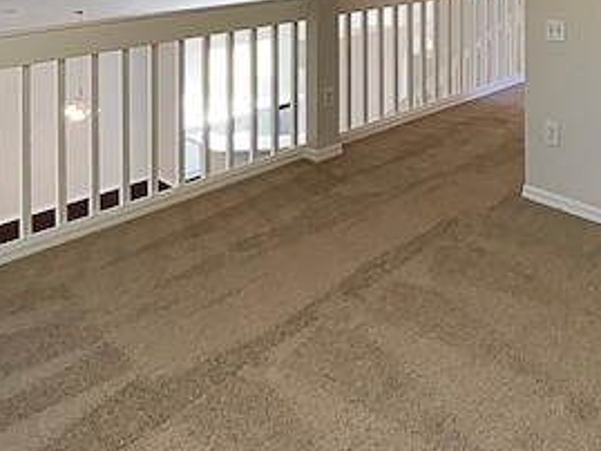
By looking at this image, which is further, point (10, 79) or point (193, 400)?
point (10, 79)

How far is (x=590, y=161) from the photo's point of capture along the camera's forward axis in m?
3.99

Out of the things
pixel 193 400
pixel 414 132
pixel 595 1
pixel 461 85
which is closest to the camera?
pixel 193 400

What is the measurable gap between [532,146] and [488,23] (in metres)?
2.90

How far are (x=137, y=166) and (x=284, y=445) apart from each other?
5.99 m

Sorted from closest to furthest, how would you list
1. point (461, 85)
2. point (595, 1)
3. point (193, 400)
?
1. point (193, 400)
2. point (595, 1)
3. point (461, 85)

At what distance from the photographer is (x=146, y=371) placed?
290 centimetres

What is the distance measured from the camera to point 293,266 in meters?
3.67

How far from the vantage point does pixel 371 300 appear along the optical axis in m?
3.31

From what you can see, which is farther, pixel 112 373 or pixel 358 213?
pixel 358 213

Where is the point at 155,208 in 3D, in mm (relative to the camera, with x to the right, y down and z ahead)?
(-670, -89, 4449)

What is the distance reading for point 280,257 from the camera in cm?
377

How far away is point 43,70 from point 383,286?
517 centimetres

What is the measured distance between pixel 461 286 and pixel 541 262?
413mm

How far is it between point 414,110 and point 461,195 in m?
1.86

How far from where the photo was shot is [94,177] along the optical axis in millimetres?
4289

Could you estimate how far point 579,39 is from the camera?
3914mm

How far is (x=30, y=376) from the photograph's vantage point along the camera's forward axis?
115 inches

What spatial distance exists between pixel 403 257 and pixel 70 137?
17.3 feet

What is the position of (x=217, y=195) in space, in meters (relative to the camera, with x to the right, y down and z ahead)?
(-0.40, -0.16, 4.65)

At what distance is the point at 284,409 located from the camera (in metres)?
2.63

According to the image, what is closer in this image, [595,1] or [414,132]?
[595,1]

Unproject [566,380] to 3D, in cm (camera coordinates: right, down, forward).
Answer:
(78, 46, 268)
